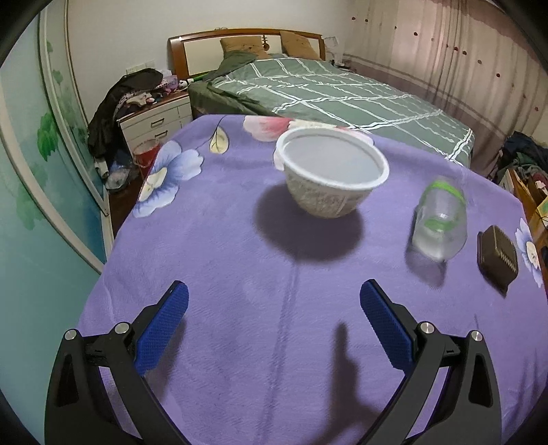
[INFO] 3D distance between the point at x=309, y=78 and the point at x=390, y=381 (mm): 1792
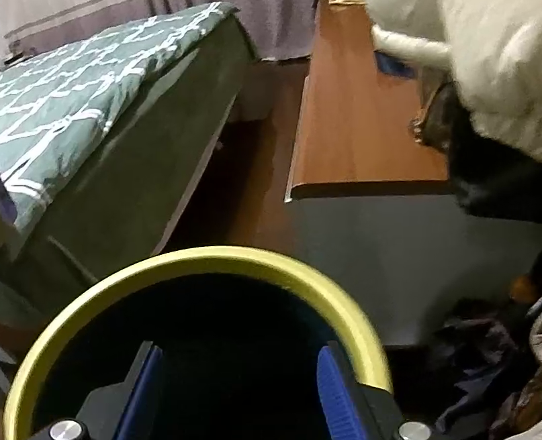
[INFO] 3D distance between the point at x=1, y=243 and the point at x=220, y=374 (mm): 464
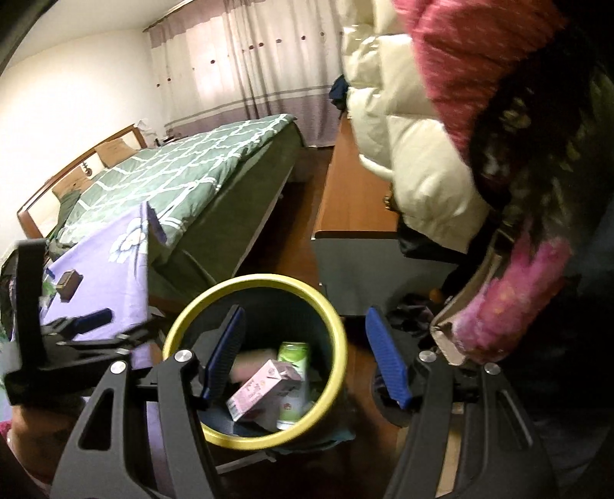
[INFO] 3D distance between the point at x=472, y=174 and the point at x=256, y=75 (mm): 2965
